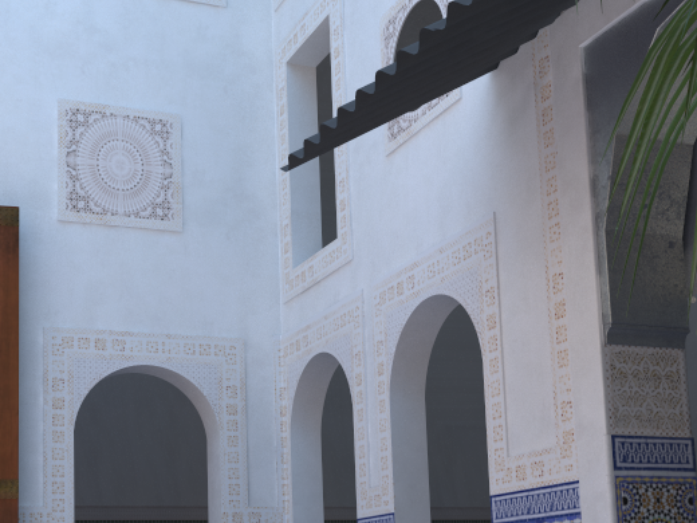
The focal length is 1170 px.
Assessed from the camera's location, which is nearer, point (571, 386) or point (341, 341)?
point (571, 386)

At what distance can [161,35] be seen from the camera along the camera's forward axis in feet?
18.1

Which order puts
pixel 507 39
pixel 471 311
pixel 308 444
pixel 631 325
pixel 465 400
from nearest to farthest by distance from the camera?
pixel 631 325 → pixel 507 39 → pixel 471 311 → pixel 308 444 → pixel 465 400

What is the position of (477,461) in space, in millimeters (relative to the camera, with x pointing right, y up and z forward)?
(917, -1413, 8260)

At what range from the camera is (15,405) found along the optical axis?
15.2ft

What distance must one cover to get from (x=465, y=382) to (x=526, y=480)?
4.94m

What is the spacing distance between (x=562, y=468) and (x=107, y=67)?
3001mm

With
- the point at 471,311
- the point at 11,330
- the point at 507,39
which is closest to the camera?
the point at 507,39

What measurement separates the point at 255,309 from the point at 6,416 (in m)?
1.26

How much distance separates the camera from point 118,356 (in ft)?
16.4

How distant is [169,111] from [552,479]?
281cm

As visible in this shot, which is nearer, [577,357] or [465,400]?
[577,357]

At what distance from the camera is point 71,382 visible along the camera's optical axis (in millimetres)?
4868

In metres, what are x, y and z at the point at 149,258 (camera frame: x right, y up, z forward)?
(-0.88, 0.01, 5.18)

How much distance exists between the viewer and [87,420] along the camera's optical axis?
23.5 ft

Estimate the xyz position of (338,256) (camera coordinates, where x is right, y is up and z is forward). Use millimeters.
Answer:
(-42, 15, 4844)

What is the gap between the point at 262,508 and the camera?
5071 mm

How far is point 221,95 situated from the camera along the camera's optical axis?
5.56m

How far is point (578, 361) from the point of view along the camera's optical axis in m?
3.29

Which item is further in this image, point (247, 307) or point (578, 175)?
point (247, 307)

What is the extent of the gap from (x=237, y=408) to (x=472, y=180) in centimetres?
175

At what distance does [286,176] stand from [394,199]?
1.11 m

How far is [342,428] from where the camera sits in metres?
7.89
